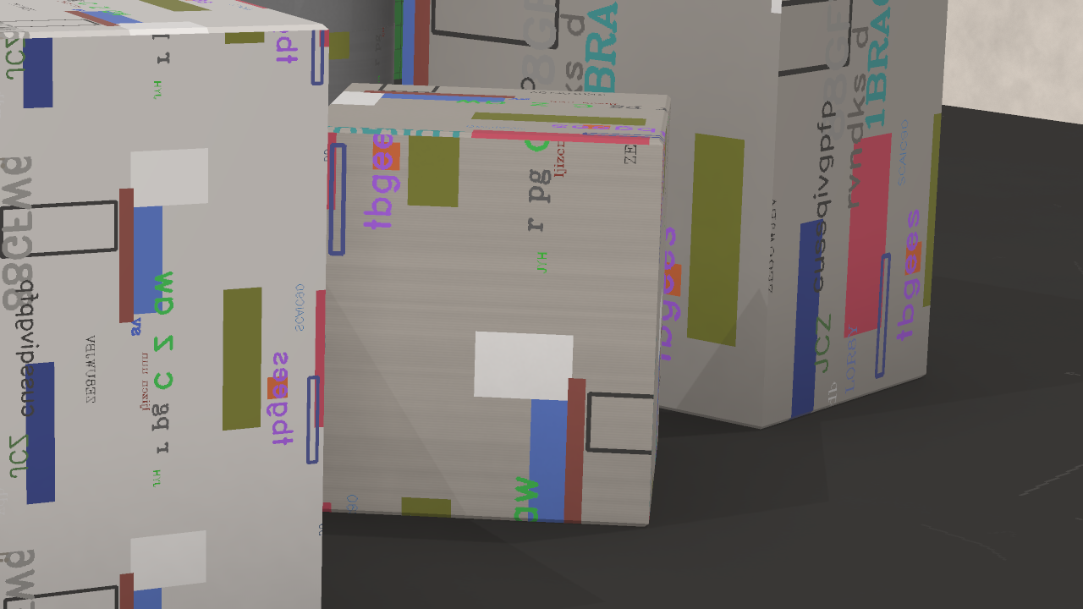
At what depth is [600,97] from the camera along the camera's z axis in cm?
56.8

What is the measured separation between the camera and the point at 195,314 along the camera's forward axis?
1.443 feet

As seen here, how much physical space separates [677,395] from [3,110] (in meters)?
0.229

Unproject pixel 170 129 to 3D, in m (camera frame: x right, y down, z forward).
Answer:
(-0.056, -0.026, 0.432)

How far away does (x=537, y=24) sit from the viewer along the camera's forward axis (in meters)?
0.624

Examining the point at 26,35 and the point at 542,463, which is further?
the point at 542,463

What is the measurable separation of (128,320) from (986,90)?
3.700 m

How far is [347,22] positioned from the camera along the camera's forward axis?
2.097ft

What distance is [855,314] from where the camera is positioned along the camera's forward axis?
0.627m

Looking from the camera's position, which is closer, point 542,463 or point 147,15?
point 147,15

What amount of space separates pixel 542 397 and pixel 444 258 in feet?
0.102

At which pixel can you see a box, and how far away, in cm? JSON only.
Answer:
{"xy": [494, 303], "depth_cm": 52.4}

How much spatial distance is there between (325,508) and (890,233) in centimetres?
16.2

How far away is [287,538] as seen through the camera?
0.454 m

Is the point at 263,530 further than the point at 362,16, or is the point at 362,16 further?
the point at 362,16

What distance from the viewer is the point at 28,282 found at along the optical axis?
426mm

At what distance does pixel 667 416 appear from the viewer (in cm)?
61.3

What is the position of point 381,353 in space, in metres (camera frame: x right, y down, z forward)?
(-0.029, 0.009, 0.527)
